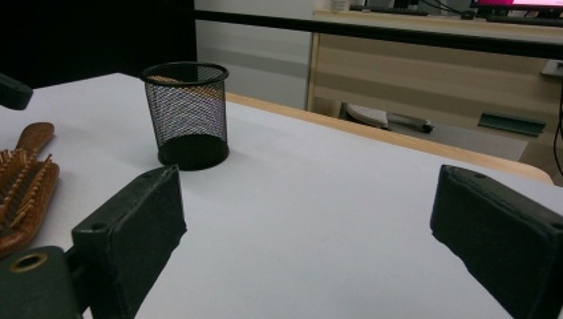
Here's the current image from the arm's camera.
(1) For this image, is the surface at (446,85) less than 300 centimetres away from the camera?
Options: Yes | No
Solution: Yes
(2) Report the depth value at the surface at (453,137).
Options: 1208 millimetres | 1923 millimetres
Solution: 1923 millimetres
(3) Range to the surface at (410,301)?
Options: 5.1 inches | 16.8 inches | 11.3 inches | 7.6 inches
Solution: 7.6 inches
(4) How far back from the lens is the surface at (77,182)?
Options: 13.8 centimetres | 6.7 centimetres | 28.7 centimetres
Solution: 28.7 centimetres
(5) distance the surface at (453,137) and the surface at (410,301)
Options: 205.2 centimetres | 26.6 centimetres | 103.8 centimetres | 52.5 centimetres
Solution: 205.2 centimetres
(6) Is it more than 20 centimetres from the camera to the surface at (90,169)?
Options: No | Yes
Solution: Yes
